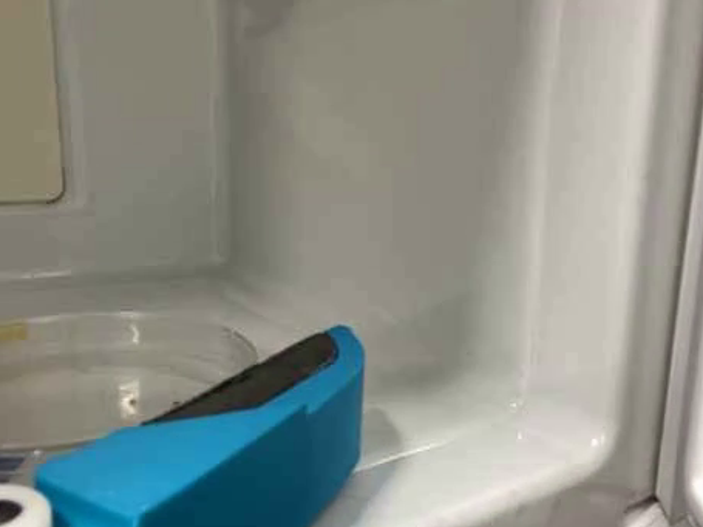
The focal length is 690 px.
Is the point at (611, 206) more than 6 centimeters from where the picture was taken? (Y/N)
Y
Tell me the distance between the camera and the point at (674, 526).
13.6 centimeters.
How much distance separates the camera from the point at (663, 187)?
Looks like 12.2 centimeters.
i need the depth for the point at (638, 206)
Maybe 12.4 centimeters.
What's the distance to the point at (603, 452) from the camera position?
About 13.7 centimeters.
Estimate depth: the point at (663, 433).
13.8 centimeters.
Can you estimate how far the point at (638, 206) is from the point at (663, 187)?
About 0.5 centimeters, straight-line.
